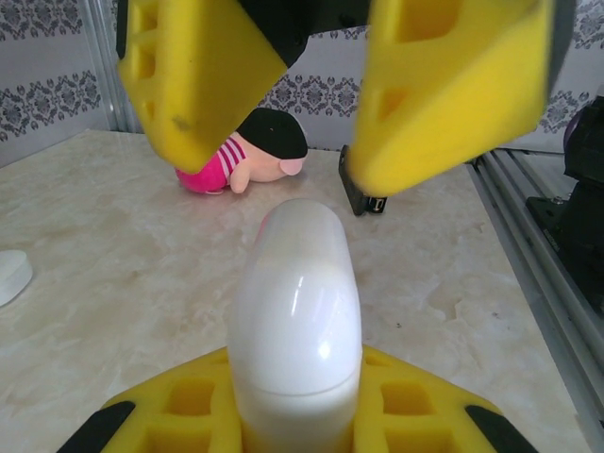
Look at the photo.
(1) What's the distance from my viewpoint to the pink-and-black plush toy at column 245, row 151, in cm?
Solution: Estimated at 48.6 cm.
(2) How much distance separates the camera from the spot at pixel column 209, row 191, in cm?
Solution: That's 48.2 cm.
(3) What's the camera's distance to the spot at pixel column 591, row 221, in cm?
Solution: The depth is 37.1 cm.
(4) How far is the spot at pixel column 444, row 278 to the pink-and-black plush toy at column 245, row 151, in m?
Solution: Around 0.287 m, point to point.
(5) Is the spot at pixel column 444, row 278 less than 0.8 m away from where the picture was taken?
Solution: Yep.
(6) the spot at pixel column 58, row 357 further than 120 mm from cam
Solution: Yep.
